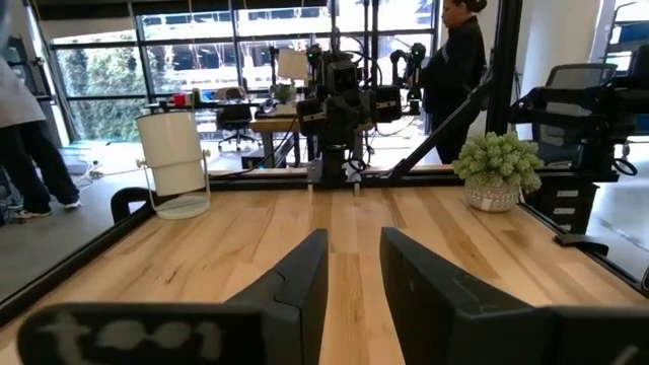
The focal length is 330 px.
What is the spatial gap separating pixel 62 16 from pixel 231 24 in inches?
84.66

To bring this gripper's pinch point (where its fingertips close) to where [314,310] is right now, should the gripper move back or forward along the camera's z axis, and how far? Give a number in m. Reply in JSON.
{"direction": "back", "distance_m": 0.037}

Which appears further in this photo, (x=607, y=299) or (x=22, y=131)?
(x=22, y=131)

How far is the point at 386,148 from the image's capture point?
3546 mm

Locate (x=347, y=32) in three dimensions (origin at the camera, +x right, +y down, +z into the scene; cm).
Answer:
(25.4, -188.5, 403.3)

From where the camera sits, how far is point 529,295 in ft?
1.256

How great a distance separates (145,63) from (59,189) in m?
2.076

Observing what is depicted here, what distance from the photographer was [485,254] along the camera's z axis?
0.471 m

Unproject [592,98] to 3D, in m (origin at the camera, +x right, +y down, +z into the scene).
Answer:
(0.699, -0.229, 0.853)

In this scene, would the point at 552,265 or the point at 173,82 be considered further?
the point at 173,82

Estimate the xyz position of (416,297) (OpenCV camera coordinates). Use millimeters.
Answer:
(21, 26, 76)

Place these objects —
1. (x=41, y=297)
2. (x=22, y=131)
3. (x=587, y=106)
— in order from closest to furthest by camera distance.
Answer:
1. (x=41, y=297)
2. (x=587, y=106)
3. (x=22, y=131)

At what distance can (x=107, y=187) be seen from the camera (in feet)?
11.866

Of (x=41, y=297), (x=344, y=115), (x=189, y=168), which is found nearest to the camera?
(x=41, y=297)

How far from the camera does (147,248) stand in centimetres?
52.5

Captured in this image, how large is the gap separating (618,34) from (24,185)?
215.53 inches

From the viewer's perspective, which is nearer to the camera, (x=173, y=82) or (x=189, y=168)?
(x=189, y=168)

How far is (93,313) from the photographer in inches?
1.43

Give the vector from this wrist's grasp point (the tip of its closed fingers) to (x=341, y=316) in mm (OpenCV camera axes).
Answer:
(6, 125, 252)

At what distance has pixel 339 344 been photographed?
1.068ft

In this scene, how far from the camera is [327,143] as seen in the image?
2.427ft

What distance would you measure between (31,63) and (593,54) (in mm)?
6108

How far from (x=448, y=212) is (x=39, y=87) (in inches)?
202.15

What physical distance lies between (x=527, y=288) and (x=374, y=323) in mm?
199

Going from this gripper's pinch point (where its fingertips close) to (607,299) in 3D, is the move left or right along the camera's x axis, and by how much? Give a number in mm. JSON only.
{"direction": "right", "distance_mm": 310}

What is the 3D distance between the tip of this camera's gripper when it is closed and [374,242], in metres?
0.418

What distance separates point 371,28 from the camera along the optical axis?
4038 millimetres
